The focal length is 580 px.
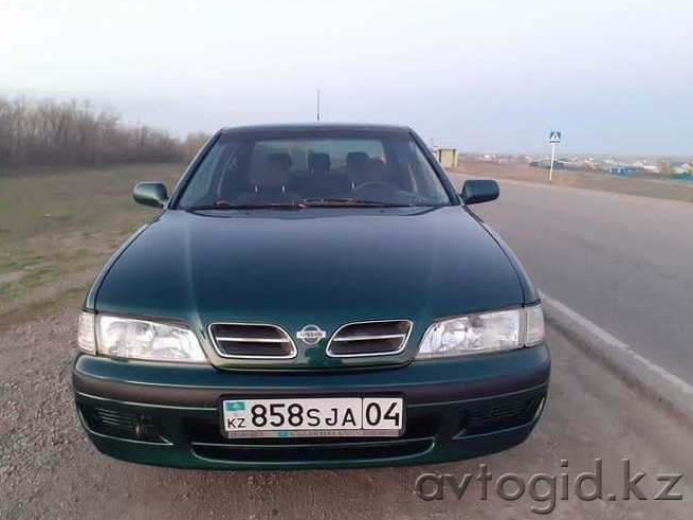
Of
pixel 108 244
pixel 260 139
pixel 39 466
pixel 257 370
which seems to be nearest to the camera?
pixel 257 370

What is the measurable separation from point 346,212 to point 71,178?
3579 cm

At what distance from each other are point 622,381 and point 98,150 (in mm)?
55602

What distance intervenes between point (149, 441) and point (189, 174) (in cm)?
188

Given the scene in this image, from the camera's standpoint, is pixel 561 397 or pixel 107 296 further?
pixel 561 397

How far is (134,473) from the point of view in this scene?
2.49 meters

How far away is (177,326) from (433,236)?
1218 mm

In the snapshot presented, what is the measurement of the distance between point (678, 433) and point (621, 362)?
0.81 meters

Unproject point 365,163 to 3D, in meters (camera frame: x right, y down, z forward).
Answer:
(0.12, -0.60, 3.60)

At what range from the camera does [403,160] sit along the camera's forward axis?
147 inches

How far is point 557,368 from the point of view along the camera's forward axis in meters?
3.68

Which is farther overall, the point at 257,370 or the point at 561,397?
the point at 561,397

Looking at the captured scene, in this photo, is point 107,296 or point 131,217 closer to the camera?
point 107,296

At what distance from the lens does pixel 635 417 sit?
9.98 ft

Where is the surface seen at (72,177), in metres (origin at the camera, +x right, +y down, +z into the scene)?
(-16.73, -5.04, 35.51)

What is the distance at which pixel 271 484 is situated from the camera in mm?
2402

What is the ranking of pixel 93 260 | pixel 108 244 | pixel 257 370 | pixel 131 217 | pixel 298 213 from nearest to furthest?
1. pixel 257 370
2. pixel 298 213
3. pixel 93 260
4. pixel 108 244
5. pixel 131 217

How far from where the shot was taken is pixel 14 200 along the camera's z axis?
20.3 metres

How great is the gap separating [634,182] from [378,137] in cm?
2650

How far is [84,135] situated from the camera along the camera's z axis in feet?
167

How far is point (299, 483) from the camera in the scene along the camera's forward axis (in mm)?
2413

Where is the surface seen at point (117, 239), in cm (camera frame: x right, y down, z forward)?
(-393, -35, 1000)

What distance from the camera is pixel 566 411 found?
309cm
